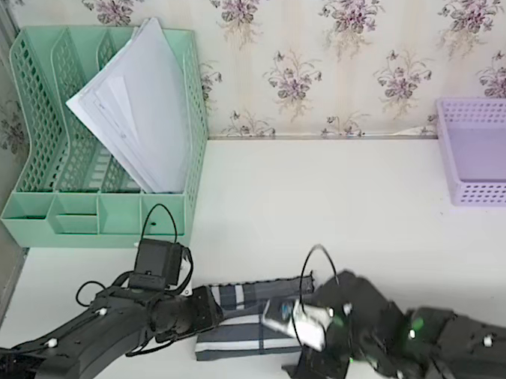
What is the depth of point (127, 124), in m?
0.968
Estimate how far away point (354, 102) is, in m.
1.199
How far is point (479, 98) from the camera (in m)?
1.206
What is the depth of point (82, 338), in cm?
54.1
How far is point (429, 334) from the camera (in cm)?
61.4
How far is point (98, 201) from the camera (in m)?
1.019
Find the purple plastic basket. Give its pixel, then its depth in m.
(497, 151), 1.235 m
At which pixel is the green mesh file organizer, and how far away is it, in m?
(74, 188), 1.101 m
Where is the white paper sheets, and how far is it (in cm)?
(133, 102), 97.0 cm
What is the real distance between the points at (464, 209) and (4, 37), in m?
0.942
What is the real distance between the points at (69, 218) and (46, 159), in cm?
19.0
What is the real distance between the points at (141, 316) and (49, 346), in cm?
14.6
